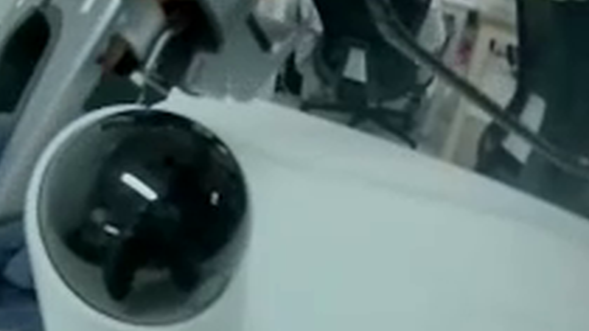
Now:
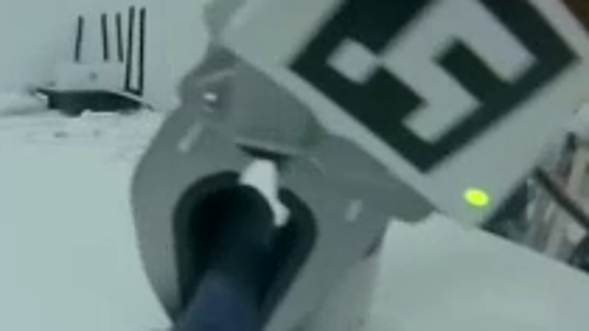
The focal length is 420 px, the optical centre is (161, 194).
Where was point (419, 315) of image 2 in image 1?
[317, 322]
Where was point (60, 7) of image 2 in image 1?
out of view
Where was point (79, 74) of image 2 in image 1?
out of view
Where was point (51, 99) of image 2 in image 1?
out of view
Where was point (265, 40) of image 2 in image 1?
moved
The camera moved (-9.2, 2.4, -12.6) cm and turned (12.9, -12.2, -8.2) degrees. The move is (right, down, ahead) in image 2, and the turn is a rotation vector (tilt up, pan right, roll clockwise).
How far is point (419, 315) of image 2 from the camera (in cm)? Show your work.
Same point in image 1: (317, 322)
Lens distortion: too large to triangulate
Estimated depth ≈ 28.0 cm
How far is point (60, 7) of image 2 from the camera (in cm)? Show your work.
Same point in image 1: out of view, so can't triangulate
Estimated depth ≈ 99.6 cm
